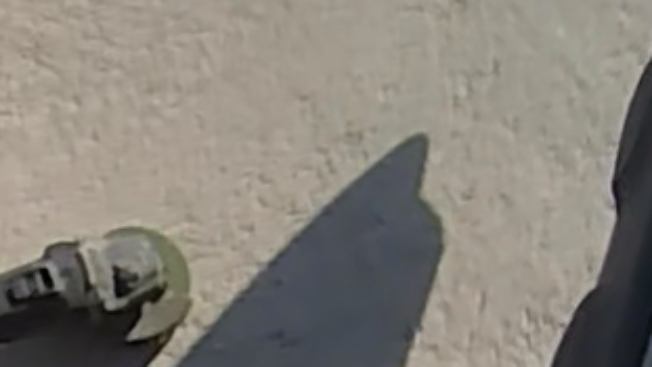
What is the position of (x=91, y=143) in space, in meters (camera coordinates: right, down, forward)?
(-0.218, -0.037, 1.224)

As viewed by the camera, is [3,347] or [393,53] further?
[393,53]

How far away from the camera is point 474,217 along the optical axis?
123.8 centimetres

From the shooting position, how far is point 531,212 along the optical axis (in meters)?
1.243

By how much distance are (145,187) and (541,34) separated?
0.414 metres

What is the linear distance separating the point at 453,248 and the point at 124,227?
0.977 ft

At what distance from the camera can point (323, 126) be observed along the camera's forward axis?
49.12 inches

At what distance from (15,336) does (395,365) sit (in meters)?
0.332

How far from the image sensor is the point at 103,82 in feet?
4.172

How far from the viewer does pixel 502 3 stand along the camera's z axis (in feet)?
4.359

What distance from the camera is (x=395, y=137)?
4.138ft

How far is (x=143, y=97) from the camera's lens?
1.261 m

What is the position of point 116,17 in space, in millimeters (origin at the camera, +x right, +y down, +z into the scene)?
(-201, -159, 1266)

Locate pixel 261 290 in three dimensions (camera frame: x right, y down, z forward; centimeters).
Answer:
(-5.9, 9.6, 120.2)

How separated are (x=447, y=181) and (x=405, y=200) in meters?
0.044

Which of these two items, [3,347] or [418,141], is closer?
[3,347]

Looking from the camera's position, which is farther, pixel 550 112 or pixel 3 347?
pixel 550 112

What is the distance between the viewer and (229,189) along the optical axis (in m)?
1.225

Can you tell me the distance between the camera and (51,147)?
4.009 ft

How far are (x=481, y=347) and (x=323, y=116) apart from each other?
0.832 ft

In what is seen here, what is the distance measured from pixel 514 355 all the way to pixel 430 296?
0.288 feet
